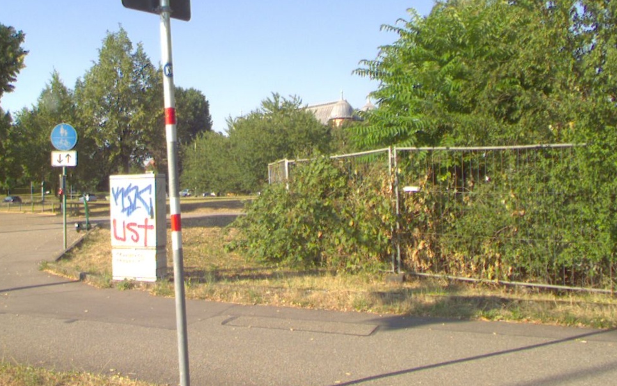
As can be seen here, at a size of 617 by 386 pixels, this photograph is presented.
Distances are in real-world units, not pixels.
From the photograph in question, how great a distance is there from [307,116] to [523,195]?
5458cm

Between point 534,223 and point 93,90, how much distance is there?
24.6 metres

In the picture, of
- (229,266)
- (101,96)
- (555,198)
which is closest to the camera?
(555,198)

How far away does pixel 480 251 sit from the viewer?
941 centimetres

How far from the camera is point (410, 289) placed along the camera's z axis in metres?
9.08

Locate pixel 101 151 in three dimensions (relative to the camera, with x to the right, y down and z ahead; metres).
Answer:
(-10.40, -2.02, 30.45)

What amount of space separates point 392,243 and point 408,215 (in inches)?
23.7

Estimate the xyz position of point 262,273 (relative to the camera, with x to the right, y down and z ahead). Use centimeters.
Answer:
(-79, 129, 1042)

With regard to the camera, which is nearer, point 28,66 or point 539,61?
point 539,61

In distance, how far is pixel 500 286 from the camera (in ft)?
31.2

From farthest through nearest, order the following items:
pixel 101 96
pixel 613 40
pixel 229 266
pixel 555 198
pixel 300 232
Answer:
pixel 101 96
pixel 300 232
pixel 229 266
pixel 555 198
pixel 613 40

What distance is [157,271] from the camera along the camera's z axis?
848 centimetres

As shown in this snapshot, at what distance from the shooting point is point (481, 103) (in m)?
9.69

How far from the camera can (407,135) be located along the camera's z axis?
1149 centimetres

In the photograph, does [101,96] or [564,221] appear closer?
[564,221]

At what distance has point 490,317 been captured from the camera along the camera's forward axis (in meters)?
6.84

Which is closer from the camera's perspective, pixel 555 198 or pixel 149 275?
pixel 149 275

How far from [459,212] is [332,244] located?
7.50ft

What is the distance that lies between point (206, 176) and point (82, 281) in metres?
69.5

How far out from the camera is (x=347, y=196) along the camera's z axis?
11.1 meters

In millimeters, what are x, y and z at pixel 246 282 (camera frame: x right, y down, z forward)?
(-885, 1208, 8763)

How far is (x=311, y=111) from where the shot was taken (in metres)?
63.0

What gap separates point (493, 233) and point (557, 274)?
67.0 inches
